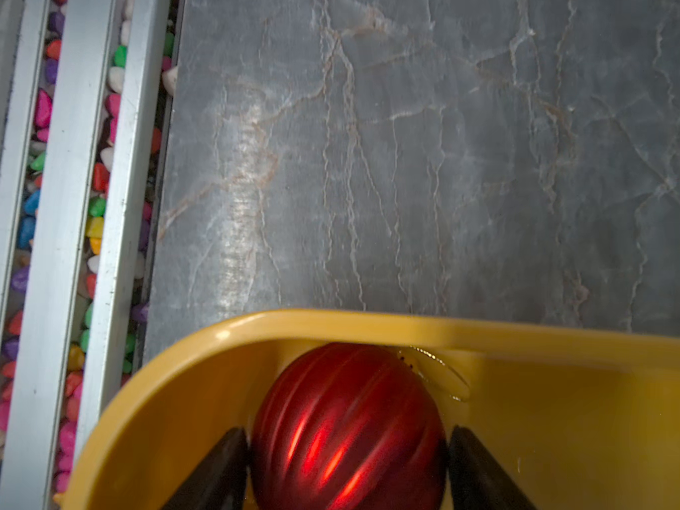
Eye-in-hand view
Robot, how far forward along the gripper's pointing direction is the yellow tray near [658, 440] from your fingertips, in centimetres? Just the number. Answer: 2.4
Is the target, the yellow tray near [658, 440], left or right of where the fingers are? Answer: right
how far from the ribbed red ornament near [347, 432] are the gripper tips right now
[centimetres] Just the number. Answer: 1.9
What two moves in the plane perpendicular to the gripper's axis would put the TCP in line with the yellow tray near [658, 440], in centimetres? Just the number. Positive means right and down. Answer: 11.8, 2.7
